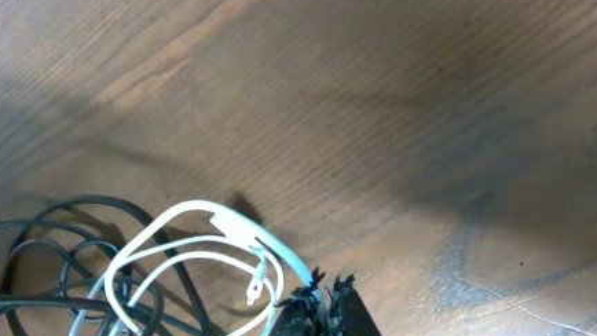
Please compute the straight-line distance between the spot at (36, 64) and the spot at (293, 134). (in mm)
Roughly 259 mm.
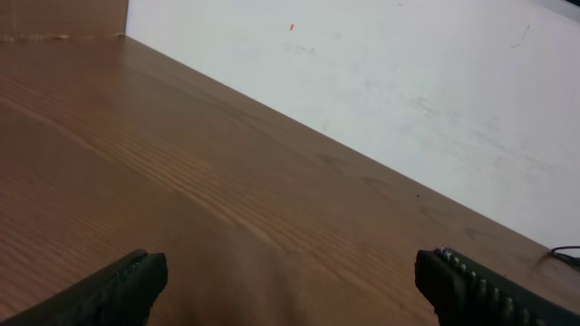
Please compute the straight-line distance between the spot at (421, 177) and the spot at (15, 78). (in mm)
Roughly 689 mm.
